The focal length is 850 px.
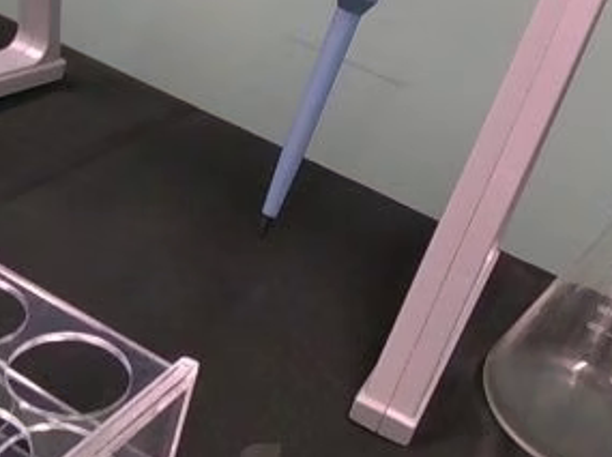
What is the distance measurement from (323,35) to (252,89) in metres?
0.10

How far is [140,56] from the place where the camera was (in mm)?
876

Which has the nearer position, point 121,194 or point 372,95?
point 121,194

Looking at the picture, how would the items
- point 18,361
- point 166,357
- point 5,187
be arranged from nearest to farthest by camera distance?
point 18,361
point 166,357
point 5,187

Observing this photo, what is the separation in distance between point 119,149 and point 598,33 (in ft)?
1.31

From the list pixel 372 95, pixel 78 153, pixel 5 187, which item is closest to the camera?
pixel 5 187

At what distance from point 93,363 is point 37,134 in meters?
0.18

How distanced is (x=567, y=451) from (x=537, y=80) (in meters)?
0.15

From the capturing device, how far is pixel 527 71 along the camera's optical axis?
0.29 metres

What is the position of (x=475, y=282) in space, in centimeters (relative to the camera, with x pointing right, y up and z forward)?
(6.3, -2.0, 30.9)

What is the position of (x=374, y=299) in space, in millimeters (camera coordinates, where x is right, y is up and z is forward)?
(34, -34, 412)

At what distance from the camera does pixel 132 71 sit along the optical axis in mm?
885

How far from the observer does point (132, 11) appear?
85.9cm

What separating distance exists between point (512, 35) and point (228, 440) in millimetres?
488

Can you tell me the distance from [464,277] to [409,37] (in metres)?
0.46

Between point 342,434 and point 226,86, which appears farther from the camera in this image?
point 226,86

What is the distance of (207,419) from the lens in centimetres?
32.0

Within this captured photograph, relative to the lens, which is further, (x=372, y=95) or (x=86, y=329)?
(x=372, y=95)

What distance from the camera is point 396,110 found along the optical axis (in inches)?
30.12

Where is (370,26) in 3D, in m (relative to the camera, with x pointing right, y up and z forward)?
(0.058, 0.181, 0.745)

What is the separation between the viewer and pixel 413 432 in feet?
1.07

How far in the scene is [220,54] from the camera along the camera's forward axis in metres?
0.83

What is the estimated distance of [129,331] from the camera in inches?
13.79
